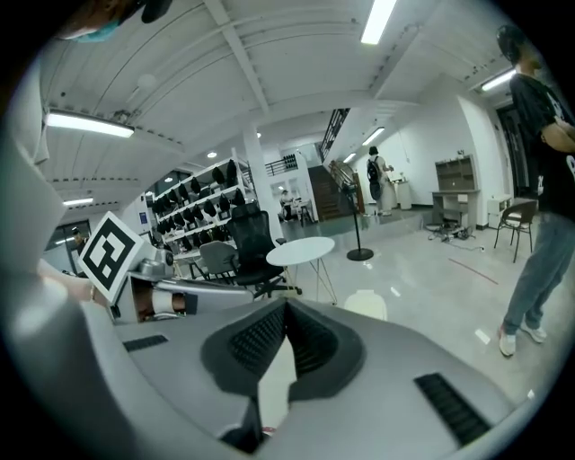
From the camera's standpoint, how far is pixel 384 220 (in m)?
2.495

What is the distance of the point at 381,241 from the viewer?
2217 mm

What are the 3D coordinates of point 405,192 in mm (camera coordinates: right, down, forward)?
(2998, -1004, 2824)

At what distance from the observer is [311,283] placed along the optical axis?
161.2 centimetres

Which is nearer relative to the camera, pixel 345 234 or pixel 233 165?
pixel 233 165

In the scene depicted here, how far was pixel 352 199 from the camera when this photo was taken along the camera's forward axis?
5.815ft

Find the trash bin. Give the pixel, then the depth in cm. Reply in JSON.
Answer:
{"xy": [364, 304], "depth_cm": 60.8}

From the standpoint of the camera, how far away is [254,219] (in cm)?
159.3

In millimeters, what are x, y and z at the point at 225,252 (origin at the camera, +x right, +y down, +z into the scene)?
(-738, 239, 1458)

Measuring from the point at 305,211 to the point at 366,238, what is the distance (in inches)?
84.29

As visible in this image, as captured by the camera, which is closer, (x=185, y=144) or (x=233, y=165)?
(x=233, y=165)

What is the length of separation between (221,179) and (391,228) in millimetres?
3020

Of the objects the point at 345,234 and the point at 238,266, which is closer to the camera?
the point at 238,266

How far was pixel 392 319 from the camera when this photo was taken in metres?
0.786

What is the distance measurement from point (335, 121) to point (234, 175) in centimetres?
487.6

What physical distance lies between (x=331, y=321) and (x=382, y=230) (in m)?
2.749

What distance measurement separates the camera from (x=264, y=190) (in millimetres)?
2219

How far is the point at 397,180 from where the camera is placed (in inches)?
123.05
